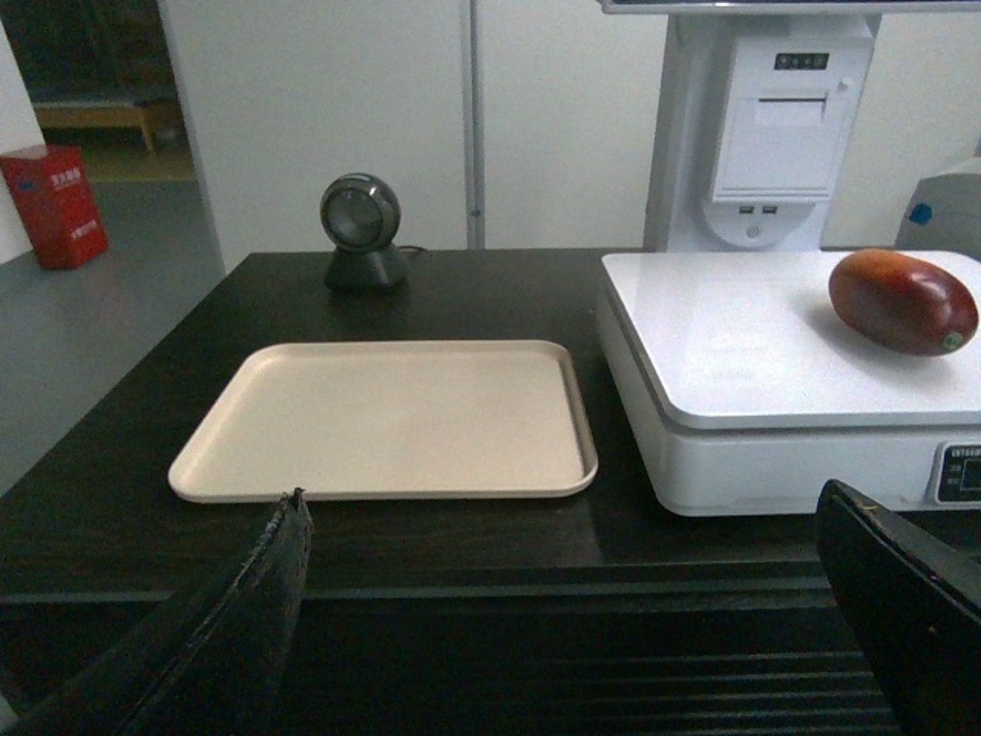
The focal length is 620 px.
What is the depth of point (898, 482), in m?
0.368
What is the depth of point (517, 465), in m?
0.448
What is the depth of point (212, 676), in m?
0.073
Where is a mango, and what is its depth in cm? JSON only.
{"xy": [903, 304], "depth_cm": 38.4}
